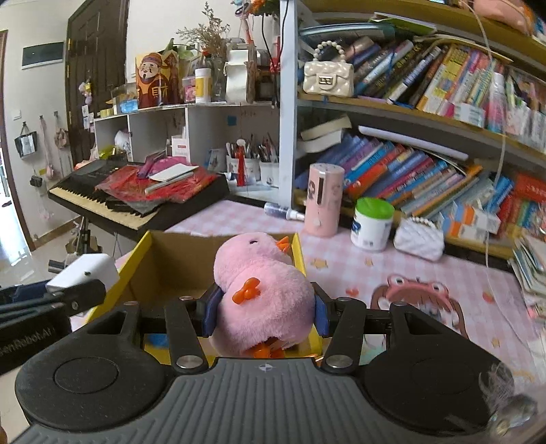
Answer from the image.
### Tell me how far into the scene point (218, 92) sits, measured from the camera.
80.8 cm

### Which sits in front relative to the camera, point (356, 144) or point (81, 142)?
Point (356, 144)

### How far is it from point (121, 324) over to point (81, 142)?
248.5 cm

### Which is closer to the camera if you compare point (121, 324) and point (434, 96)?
Point (121, 324)

